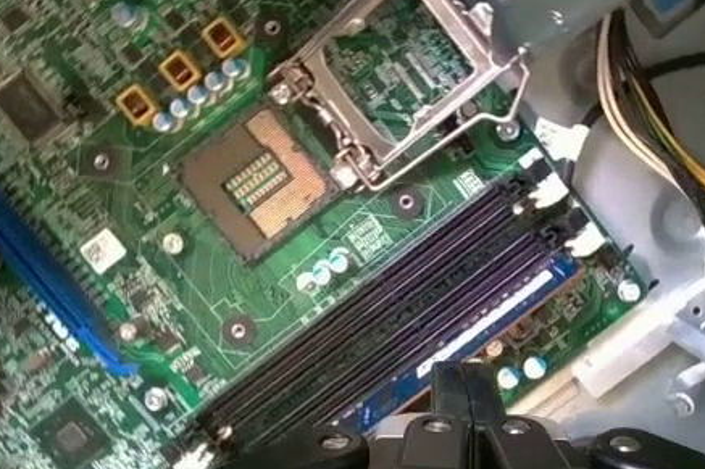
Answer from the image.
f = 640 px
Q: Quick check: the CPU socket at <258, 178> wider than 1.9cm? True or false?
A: True
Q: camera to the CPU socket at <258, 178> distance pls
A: 21.9cm, roughly.
